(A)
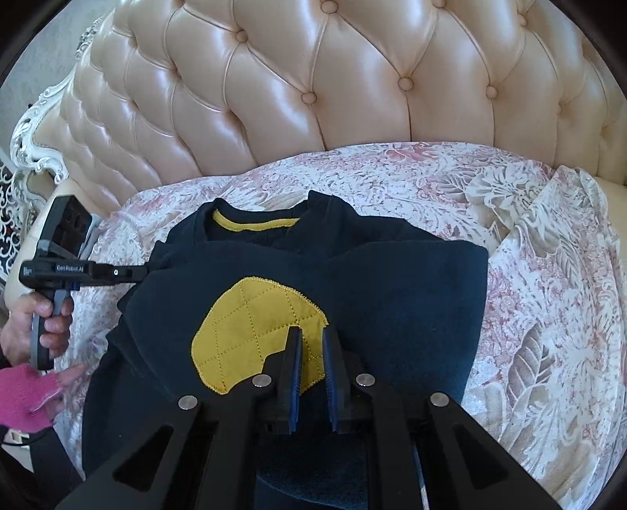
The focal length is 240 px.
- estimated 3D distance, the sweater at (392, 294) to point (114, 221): 24 inches
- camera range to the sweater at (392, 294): 4 inches
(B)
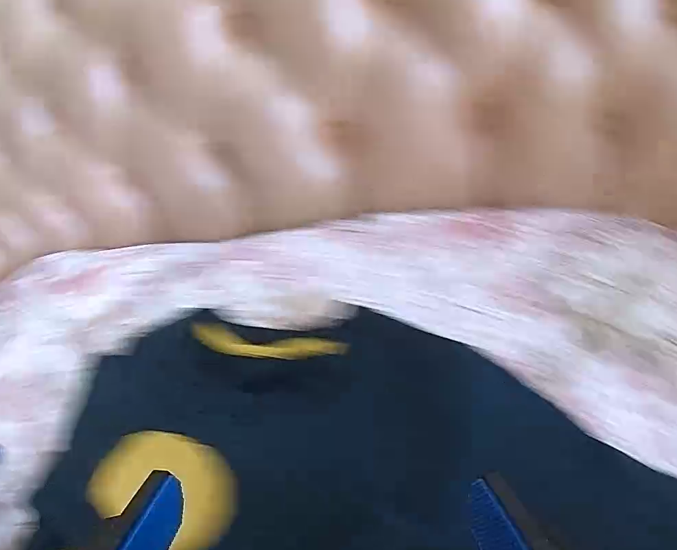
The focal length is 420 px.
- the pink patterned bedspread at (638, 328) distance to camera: 9 inches
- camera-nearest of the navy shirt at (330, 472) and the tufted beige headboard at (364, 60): The navy shirt
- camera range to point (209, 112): 15 inches
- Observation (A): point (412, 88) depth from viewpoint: 9 inches
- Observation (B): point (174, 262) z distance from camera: 16 inches
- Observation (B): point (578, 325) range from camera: 9 inches
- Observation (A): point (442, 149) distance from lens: 10 inches
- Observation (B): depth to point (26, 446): 10 inches
